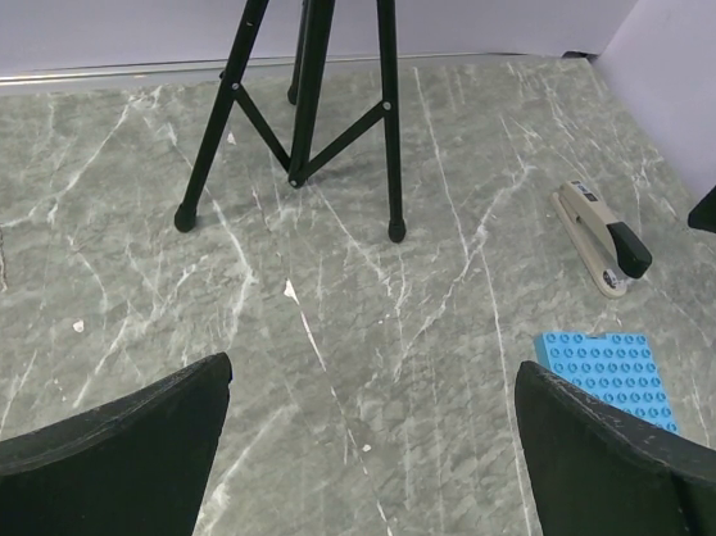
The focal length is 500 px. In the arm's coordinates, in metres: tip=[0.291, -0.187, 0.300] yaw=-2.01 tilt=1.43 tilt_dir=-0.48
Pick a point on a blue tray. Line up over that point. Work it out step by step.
Blue tray: pixel (613, 367)
Going straight down, the gripper lands at: (282, 516)
Offset right in the image ~ 0.312 m
Offset up in the image ~ 0.153 m
Image right, in the arm's axes = (cos(yaw), sin(yaw)) = (cos(-2.01), sin(-2.01)) = (-0.425, -0.905)
Image up, in the arm's axes = (-sin(yaw), cos(yaw)) = (0.905, -0.425)
Move = offset right * image right + offset up * image up = 0.312 * (-0.425, -0.905) + 0.153 * (0.905, -0.425) = (0.006, -0.347) m
Goal = tip + move = (0.291, -0.187) + (0.006, -0.347) = (0.297, -0.534) m
Length of the move = sqrt(0.006**2 + (-0.347)**2) = 0.347 m
Lined up before moving (within 0.02 m)? 0.347 >= 0.02, so no
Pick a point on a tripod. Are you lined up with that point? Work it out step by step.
Tripod: pixel (311, 68)
Going straight down, the gripper lands at: (282, 516)
Offset right in the image ~ -0.030 m, after correcting for the viewing angle (in raw pixels, the point is right of the landing spot)
Offset up in the image ~ 0.317 m
Image right, in the arm's axes = (cos(yaw), sin(yaw)) = (cos(-2.01), sin(-2.01)) = (-0.425, -0.905)
Image up, in the arm's axes = (-sin(yaw), cos(yaw)) = (0.905, -0.425)
Move = offset right * image right + offset up * image up = -0.030 * (-0.425, -0.905) + 0.317 * (0.905, -0.425) = (0.300, -0.108) m
Goal = tip + move = (0.291, -0.187) + (0.300, -0.108) = (0.591, -0.295) m
Length of the move = sqrt(0.300**2 + (-0.108)**2) = 0.319 m
Lined up (within 0.02 m)? 0.319 >= 0.02, so no
